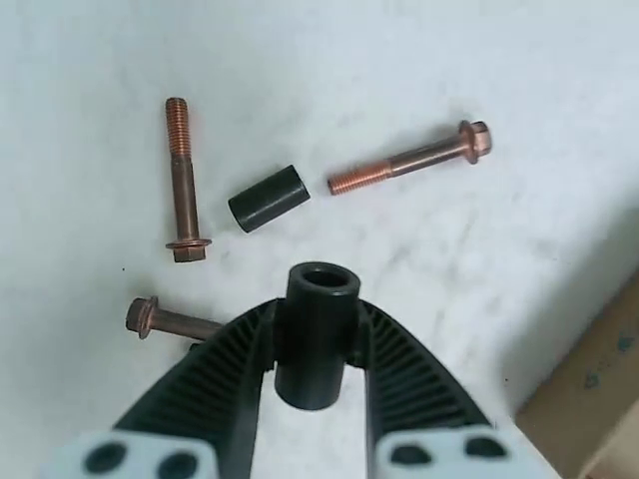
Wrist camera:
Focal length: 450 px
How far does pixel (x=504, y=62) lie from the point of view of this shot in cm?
Along the camera's viewing axis, pixel (x=504, y=62) is 21.3 cm out.
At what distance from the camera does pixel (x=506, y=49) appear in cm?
Measured from the camera, pixel (x=506, y=49) is 21.3 cm away.
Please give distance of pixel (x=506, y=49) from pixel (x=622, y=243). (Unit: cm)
Straight-line distance, pixel (x=506, y=49) to pixel (x=622, y=243): 10.9 cm.
